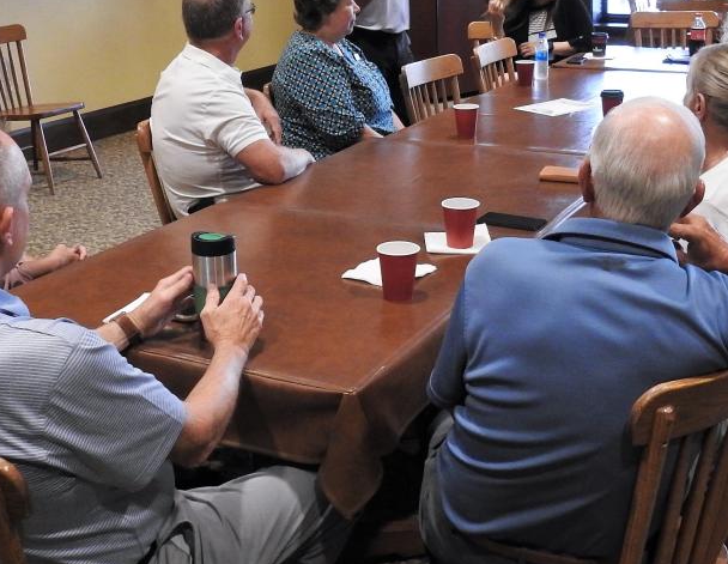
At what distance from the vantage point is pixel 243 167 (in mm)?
3086

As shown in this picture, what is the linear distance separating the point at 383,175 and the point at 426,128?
26.7 inches

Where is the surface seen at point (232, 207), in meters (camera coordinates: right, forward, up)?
(-0.33, 2.74, 0.18)

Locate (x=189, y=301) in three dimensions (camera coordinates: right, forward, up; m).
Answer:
(-0.32, 2.04, -0.04)

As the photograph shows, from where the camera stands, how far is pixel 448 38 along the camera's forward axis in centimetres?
764

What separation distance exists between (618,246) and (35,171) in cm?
554

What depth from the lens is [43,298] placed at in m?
2.16

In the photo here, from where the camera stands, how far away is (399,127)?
4.00 m

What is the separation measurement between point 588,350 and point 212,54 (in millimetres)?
1843

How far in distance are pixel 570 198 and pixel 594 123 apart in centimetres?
102

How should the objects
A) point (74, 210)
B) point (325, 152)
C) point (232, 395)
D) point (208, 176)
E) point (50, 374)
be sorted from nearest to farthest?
point (50, 374), point (232, 395), point (208, 176), point (325, 152), point (74, 210)

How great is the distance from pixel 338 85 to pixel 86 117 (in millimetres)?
4168

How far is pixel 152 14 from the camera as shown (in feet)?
25.3

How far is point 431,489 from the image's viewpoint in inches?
73.0

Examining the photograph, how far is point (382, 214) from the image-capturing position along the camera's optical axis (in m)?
2.66

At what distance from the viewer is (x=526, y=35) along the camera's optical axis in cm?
596

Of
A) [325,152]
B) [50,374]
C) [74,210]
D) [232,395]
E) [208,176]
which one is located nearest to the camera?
[50,374]

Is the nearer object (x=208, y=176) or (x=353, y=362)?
(x=353, y=362)

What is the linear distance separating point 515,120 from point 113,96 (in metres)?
4.37

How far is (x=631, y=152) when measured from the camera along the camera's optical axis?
1.56 m

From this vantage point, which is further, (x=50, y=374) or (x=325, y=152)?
(x=325, y=152)

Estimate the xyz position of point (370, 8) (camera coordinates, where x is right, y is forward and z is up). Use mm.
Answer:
(31, 5247, 1302)
